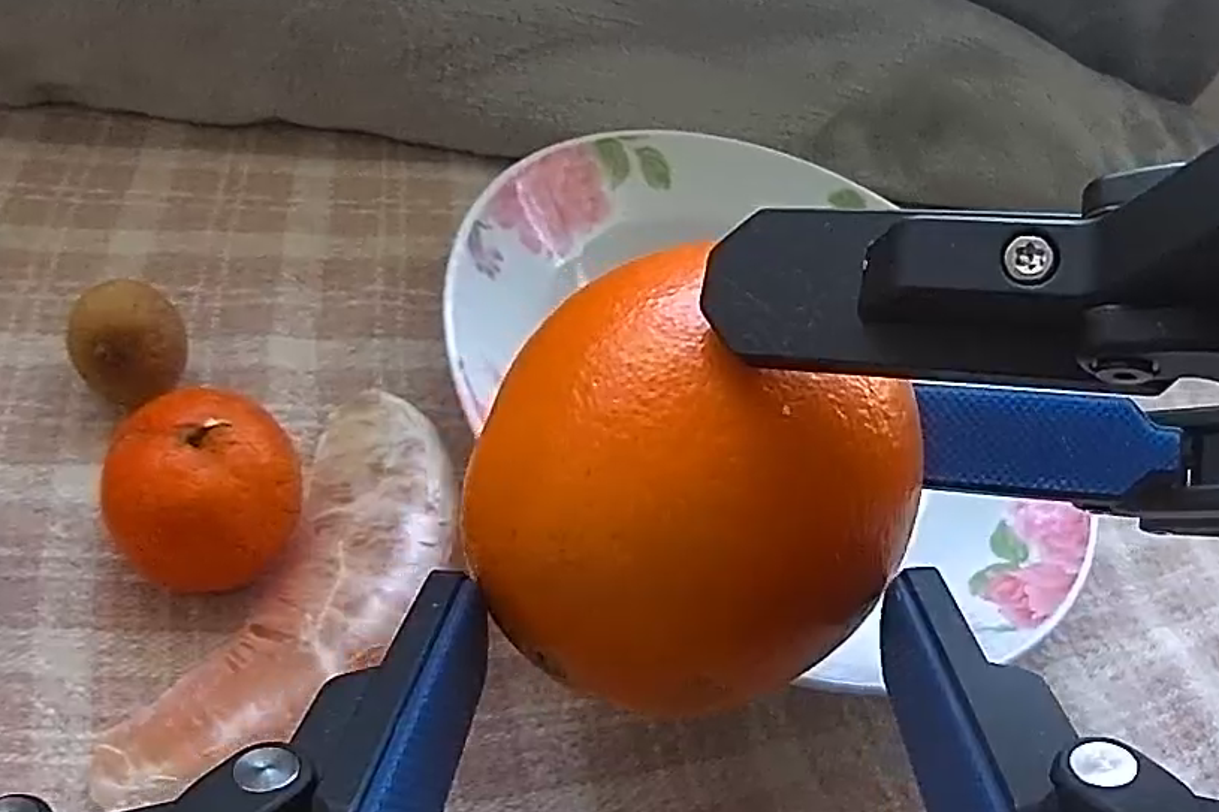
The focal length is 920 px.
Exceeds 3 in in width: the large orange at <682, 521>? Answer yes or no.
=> No
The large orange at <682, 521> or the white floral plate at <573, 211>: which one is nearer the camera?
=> That would be the large orange.
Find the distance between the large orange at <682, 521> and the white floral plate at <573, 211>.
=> It comes to 160 mm.
